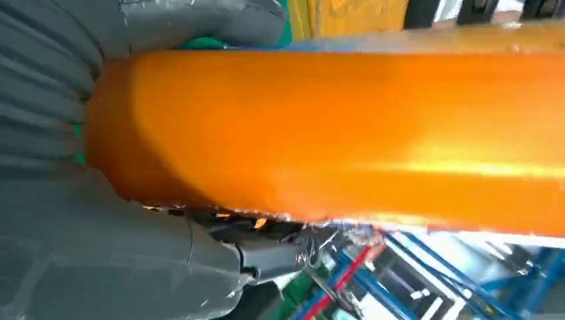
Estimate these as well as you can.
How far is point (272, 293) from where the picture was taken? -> roughly 89.3cm
